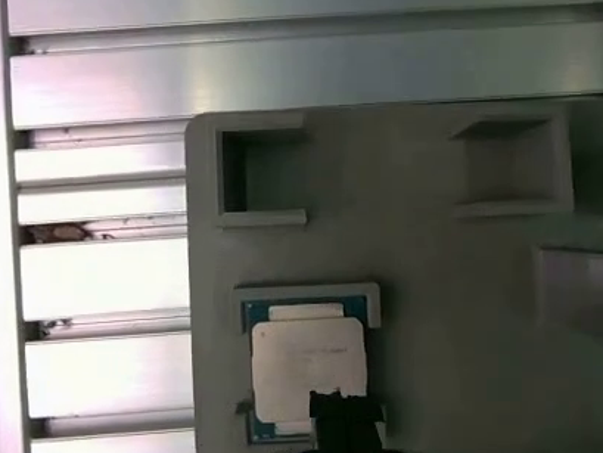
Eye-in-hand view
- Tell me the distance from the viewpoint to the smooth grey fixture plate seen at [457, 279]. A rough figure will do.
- around 240 millimeters
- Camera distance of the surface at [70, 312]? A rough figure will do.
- around 244 millimeters
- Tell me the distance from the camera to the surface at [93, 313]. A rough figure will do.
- around 245 millimeters
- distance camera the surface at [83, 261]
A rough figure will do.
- around 244 millimeters
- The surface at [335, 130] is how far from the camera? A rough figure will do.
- around 239 millimeters
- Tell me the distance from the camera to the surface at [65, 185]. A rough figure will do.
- around 245 millimeters
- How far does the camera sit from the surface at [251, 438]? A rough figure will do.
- around 228 millimeters
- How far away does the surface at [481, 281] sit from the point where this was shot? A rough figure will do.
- around 240 millimeters
